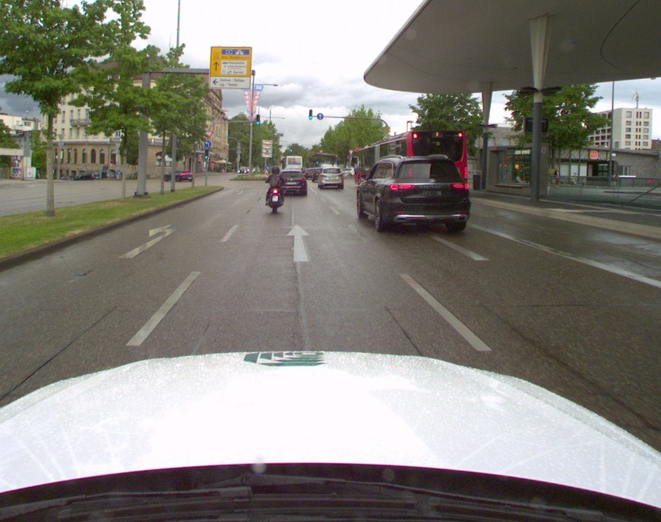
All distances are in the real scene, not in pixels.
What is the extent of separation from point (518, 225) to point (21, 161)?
51933 millimetres

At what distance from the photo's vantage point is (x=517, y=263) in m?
8.23

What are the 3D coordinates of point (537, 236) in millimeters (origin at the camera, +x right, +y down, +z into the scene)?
(4404, -603, 11197)

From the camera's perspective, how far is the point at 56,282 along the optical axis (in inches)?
255

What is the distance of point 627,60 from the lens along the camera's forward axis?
82.2 feet

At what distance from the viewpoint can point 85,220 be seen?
12.3 m

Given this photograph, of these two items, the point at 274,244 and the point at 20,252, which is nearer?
the point at 20,252

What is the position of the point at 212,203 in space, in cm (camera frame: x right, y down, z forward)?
(-528, -253, 2109)

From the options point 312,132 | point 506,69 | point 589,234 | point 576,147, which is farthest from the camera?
point 576,147

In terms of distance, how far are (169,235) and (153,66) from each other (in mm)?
10441

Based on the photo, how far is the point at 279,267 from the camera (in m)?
7.69

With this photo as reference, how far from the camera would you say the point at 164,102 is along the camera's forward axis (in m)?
18.1

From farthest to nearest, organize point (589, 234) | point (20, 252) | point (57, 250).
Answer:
point (589, 234), point (57, 250), point (20, 252)

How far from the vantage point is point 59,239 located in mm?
9244

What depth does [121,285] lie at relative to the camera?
6.44m

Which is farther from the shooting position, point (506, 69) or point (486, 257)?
point (506, 69)

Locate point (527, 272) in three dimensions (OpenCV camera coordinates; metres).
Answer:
(2.78, 0.10, 7.52)

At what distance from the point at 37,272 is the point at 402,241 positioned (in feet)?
22.2

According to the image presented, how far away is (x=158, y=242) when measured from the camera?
392 inches

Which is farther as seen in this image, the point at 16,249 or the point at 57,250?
the point at 57,250

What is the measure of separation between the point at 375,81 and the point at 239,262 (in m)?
29.0

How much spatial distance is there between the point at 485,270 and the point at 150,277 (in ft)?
16.1

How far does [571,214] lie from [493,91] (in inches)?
787
